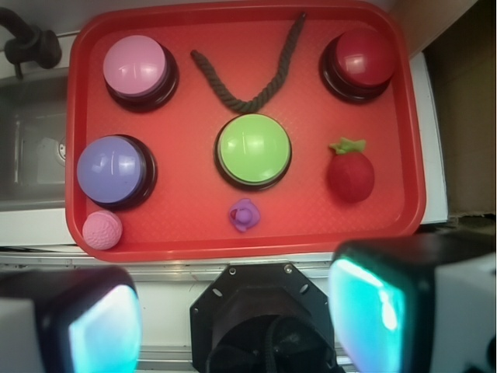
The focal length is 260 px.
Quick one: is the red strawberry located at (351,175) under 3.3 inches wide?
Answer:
Yes
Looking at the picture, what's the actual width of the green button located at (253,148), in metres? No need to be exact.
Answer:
0.08 metres
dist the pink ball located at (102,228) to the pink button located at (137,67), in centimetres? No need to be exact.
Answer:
18 centimetres
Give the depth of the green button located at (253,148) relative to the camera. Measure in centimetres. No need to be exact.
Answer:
28 centimetres
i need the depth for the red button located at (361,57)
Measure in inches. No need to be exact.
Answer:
11 inches
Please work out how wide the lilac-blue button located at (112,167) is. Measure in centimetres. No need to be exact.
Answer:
8 centimetres
